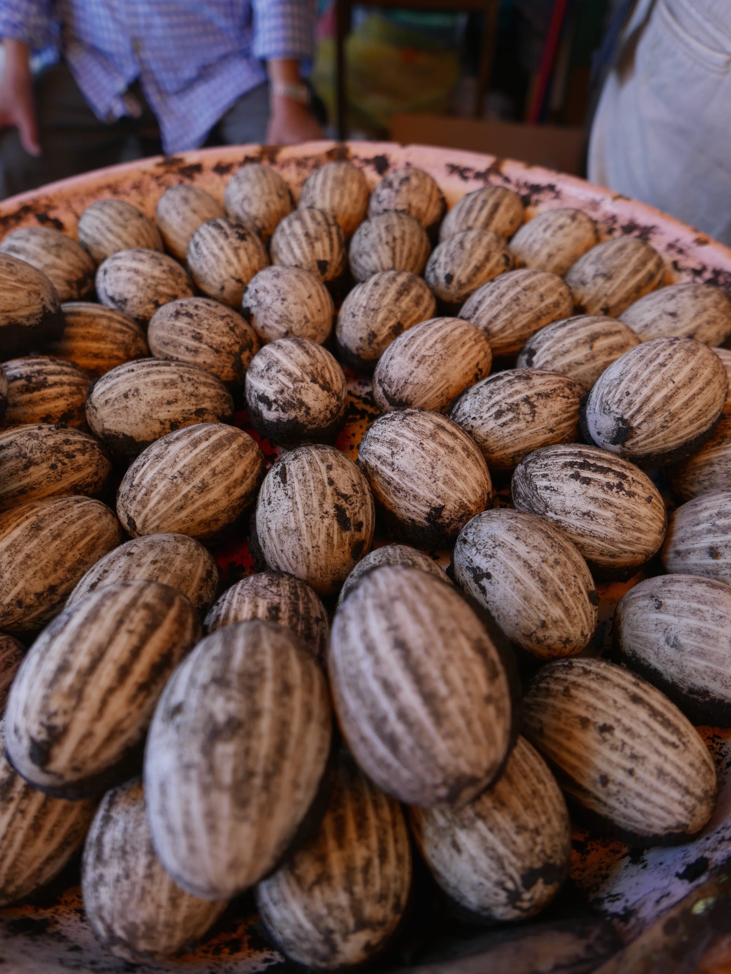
Q1. How wide does the hand have to open to take the ash-coated egg at 235,758? Use a full sentence.
A1. From the image, the width of the ash-coated egg at 235,758 is estimated at 3.8 centimeters.

Q2. In the real world, how long is the ash-coated egg at 235,758? Use a full sentence.
A2. The longest visible dimension of the ash-coated egg at 235,758 is 6.0 centimeters.

